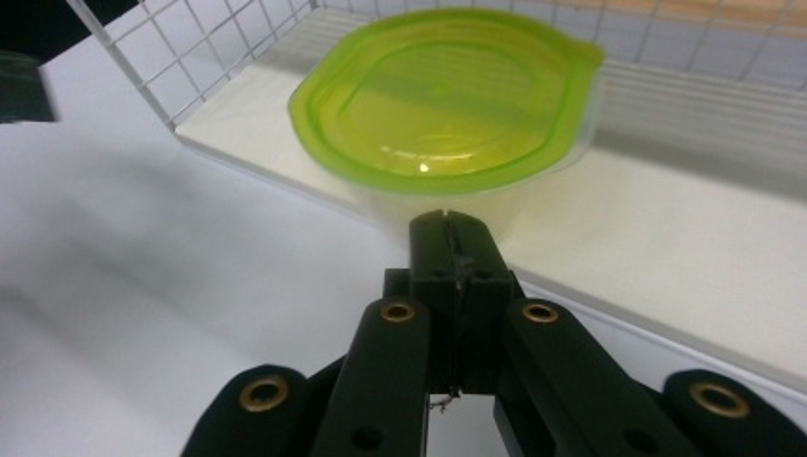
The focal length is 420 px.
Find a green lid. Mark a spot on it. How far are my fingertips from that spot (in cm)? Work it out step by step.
Where the fingertips would meet: at (435, 252), depth ≈ 11.2 cm
Green lid: at (438, 105), depth ≈ 14.4 cm
Forward = object depth - fingertip depth = 14.4 - 11.2 = 3.2 cm
Right of the fingertips ≈ 0.4 cm
Down from the fingertips ≈ -4.9 cm
Total distance = √(forward² + right² + down²) = √(3.2² + 0.4² + (-4.9)²) = 5.9 cm
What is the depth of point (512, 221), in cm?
18.6
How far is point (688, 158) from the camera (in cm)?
19.2
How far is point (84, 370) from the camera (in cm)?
18.6
